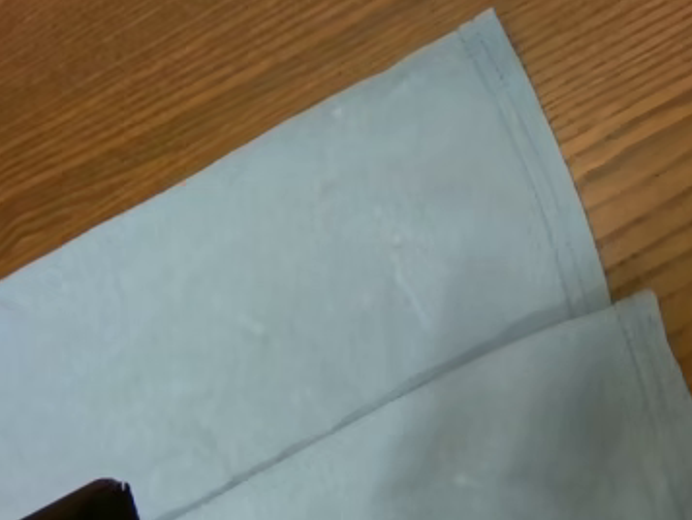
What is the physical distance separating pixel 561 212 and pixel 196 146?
153 mm

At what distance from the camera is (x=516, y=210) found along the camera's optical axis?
232 mm

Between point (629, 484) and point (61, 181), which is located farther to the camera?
point (61, 181)

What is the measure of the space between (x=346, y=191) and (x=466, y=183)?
4.8cm

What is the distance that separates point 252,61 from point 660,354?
199 mm

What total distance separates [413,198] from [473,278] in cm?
3.9

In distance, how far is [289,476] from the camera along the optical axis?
254 millimetres

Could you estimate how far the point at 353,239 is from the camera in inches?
9.92

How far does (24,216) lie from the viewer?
0.303 metres

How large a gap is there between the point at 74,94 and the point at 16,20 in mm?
48

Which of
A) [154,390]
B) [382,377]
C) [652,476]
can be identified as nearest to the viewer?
[652,476]

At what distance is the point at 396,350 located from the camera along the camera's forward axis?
0.243 metres

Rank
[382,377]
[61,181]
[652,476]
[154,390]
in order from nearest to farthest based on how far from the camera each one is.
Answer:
[652,476] → [382,377] → [154,390] → [61,181]

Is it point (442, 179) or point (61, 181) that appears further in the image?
point (61, 181)

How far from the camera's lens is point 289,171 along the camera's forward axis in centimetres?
26.3

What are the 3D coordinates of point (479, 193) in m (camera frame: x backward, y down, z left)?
(-0.237, -0.025, -0.052)

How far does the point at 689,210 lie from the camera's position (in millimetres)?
212

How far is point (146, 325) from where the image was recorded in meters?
0.279

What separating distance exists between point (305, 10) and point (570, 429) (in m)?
0.196

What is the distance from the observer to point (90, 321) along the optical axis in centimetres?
28.9

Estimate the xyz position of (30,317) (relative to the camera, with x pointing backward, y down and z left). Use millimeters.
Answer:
(-299, 26, 139)

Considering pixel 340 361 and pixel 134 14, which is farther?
pixel 134 14

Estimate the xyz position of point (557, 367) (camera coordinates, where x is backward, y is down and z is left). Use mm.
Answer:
(-223, 40, -78)
